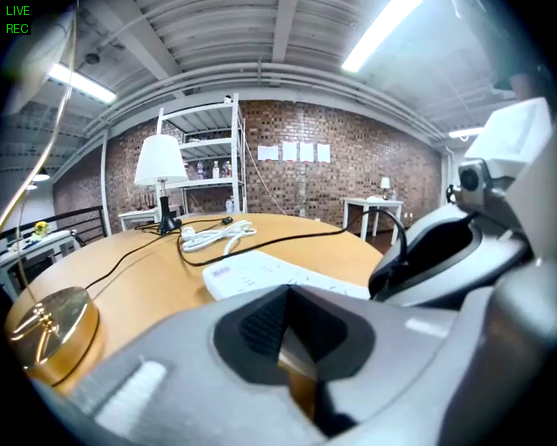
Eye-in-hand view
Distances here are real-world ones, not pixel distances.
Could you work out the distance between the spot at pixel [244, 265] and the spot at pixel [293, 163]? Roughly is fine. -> Looks like 1.9 meters.
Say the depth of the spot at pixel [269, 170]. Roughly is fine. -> Roughly 1.8 meters from the viewpoint.
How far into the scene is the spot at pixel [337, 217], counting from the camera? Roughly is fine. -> Roughly 2.0 meters from the viewpoint.
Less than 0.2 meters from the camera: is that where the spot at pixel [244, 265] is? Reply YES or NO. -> YES
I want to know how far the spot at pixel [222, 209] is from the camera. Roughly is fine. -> Estimated at 1.8 meters.
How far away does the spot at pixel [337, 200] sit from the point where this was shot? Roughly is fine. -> Roughly 2.0 meters from the viewpoint.
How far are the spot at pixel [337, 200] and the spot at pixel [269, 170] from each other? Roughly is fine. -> 1.2 meters
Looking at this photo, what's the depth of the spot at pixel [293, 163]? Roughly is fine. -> Close to 1.8 meters.
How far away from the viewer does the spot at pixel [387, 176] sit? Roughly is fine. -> Approximately 2.0 meters.
